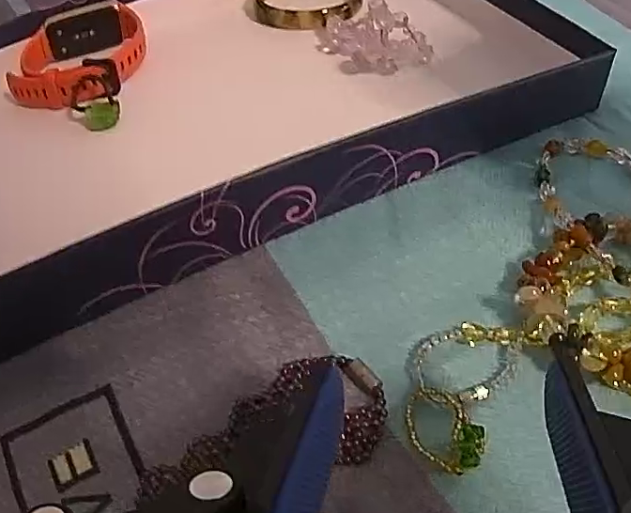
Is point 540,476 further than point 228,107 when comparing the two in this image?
No

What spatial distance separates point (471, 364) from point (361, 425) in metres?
0.036

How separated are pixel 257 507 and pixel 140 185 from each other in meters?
0.152

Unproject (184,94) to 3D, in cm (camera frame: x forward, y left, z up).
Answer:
(24.3, 6.0, 6.9)

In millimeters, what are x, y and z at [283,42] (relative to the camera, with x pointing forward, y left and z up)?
(269, 19, 103)

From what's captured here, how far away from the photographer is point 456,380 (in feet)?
0.494

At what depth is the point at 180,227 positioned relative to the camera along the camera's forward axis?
0.534ft

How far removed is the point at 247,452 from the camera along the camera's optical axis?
0.298 ft

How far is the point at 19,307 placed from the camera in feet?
0.493

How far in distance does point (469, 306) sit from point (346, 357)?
0.131ft

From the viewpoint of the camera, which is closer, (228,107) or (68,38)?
(228,107)

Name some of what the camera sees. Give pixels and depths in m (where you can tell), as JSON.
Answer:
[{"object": "orange watch", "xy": [80, 55]}, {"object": "dark purple bead bracelet", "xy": [361, 432]}, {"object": "clear crystal bracelet", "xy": [380, 48]}, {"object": "small green charm", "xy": [98, 116], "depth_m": 0.225}, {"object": "small yellow-green bead bracelet", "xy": [452, 422]}, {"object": "dark blue box lid tray", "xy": [248, 224], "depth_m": 0.175}]

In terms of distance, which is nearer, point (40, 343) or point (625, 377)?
point (625, 377)

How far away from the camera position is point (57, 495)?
13.3 cm

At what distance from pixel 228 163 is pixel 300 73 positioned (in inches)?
2.60

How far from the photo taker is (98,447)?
0.467 ft

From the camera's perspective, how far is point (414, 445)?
13.9 cm

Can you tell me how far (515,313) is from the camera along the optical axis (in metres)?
0.163
